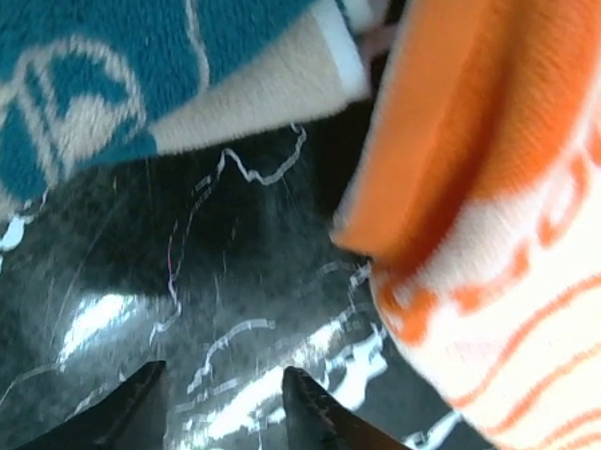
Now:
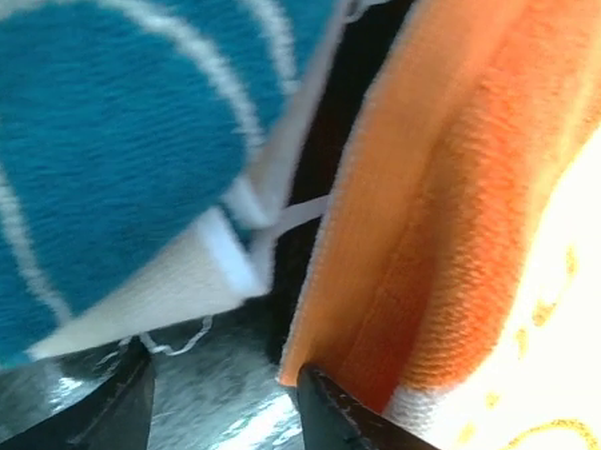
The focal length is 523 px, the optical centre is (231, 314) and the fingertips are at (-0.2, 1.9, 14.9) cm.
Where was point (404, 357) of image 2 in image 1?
[474, 167]
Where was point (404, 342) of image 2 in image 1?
[476, 150]
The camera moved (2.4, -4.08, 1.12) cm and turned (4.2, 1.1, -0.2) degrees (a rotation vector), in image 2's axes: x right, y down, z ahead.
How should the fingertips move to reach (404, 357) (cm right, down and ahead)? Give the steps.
Match in image 1: (474, 167)
Lens distortion: small
Without the rotation = (474, 167) rotated by (-4.2, -1.1, 0.2) degrees = (458, 209)
Parallax in y = 209 - 357 = -148 px
Pixels from centre = 209 - 314 = -105 px
Depth = (focal length × move down - pixels from centre × move ahead) / parallax = (523 × (-4.08) - (-105) × 1.12) / (-148) = (-2133.84 - (-117.6)) / (-148) = -2016.24 / (-148) = 13.6 cm
Right of the camera = (x - centre x) × depth / focal length = (404 - 231) × 13.6 / 523 = 4.5 cm
Down from the camera = (y - centre y) × depth / focal length = (357 - 314) × 13.6 / 523 = 1.1 cm
Offset = (right, down, depth) - fingertips = (4.5, 1.1, 13.6) - (-0.2, 1.9, 14.9) = (4.7, -0.8, -1.3) cm
Between the fingers? maybe
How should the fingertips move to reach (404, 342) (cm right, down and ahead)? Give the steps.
Match in image 1: (476, 150)
Lens distortion: small
Without the rotation = (476, 150) rotated by (-4.2, -1.1, 0.2) degrees = (460, 193)
Parallax in y = 193 - 342 = -149 px
Pixels from centre = 193 - 314 = -121 px
Depth = (focal length × move down - pixels from centre × move ahead) / parallax = (523 × (-4.08) - (-121) × 1.12) / (-149) = (-2133.84 - (-135.52)) / (-149) = -1998.32 / (-149) = 13.4 cm
Right of the camera = (x - centre x) × depth / focal length = (404 - 231) × 13.4 / 523 = 4.4 cm
Down from the camera = (y - centre y) × depth / focal length = (342 - 314) × 13.4 / 523 = 0.7 cm
Offset = (right, down, depth) - fingertips = (4.4, 0.7, 13.4) - (-0.2, 1.9, 14.9) = (4.6, -1.2, -1.5) cm
Between the fingers? no
